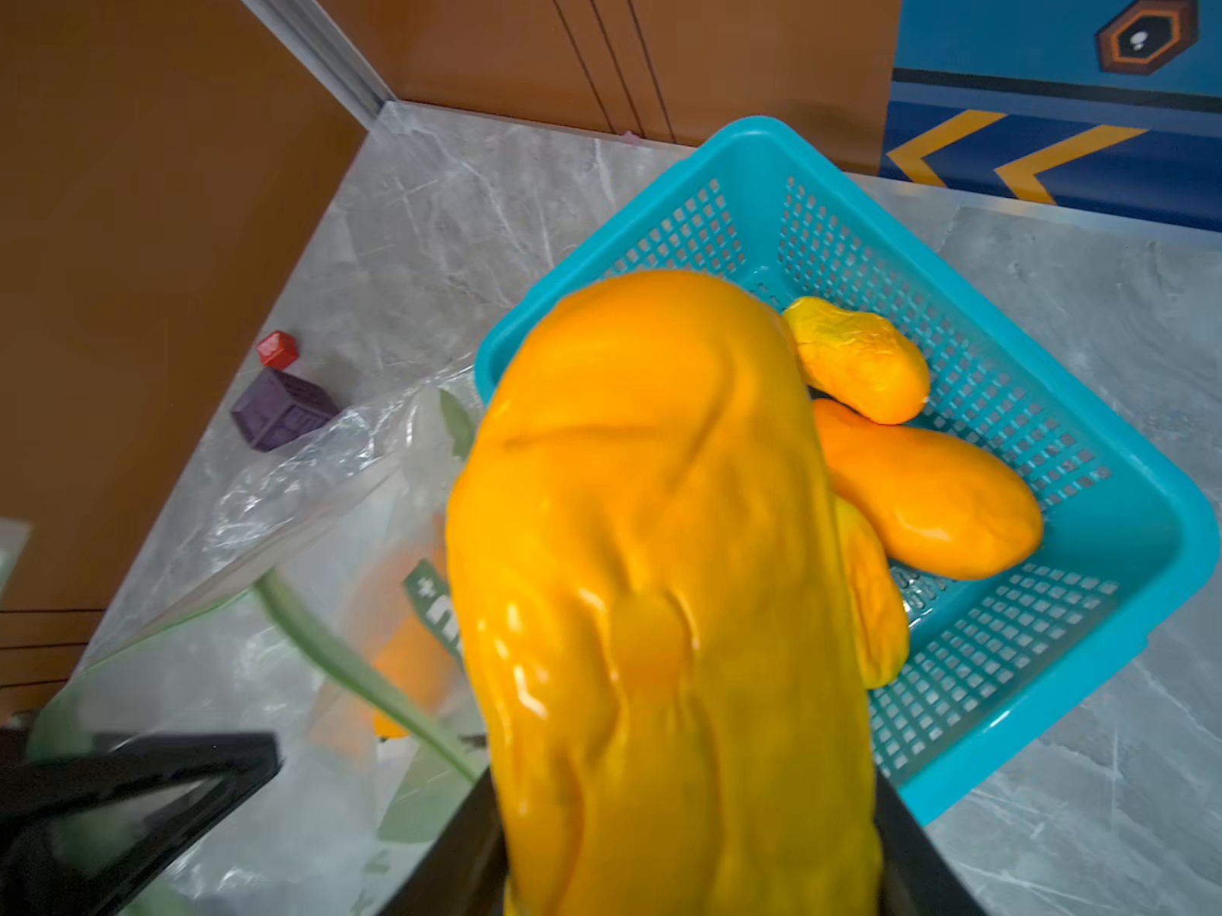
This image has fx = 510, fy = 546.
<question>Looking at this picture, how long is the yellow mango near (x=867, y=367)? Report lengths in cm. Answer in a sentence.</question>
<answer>I'd say 10.8 centimetres.</answer>
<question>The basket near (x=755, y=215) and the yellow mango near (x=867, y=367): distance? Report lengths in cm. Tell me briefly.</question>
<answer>Around 14.9 centimetres, point to point.</answer>
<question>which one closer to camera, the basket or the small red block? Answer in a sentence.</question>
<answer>The basket is closer.</answer>
